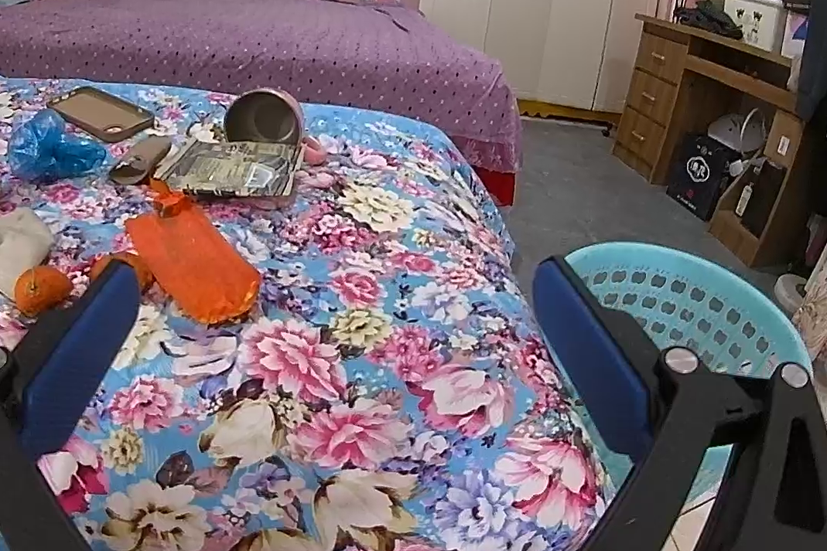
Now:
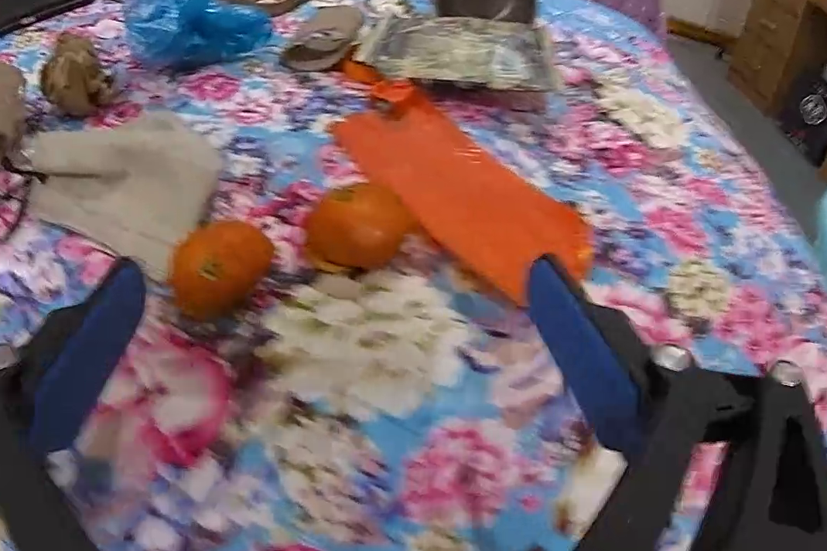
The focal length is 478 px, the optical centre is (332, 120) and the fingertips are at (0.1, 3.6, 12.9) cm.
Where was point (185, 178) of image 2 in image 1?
[32, 247]
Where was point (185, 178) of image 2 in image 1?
[32, 248]
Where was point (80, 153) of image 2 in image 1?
out of view
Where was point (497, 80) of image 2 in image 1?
[243, 189]
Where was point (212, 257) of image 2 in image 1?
[33, 283]
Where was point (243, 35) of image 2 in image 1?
[83, 159]
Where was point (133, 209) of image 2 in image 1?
[3, 263]
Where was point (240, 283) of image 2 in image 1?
[48, 298]
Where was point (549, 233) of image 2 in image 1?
[237, 286]
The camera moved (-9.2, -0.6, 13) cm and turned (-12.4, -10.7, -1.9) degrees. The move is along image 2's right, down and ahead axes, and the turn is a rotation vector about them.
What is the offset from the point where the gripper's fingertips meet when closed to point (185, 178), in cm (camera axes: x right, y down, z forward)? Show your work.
Same point in image 1: (32, 247)
Lens distortion: too large to triangulate
Depth by eye ≈ 18.0 cm
Right of the camera ≈ -5.8 cm
Down from the camera ≈ 2.3 cm
Offset = (right, down, depth) − fingertips = (-5.8, 2.3, 18.0) − (0.1, 3.6, 12.9) = (-5.9, -1.3, 5.1) cm
Would closing now pinch that exact spot? no
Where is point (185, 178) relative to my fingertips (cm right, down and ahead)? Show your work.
Same point in image 1: (32, 248)
Lens distortion: too large to triangulate
Depth by eye ≈ 18.0 cm
Right of the camera ≈ -5.8 cm
Down from the camera ≈ 2.3 cm
Offset = (right, down, depth) − fingertips = (-5.8, 2.3, 18.0) − (0.1, 3.6, 12.9) = (-5.9, -1.3, 5.1) cm
Would closing now pinch that exact spot? no
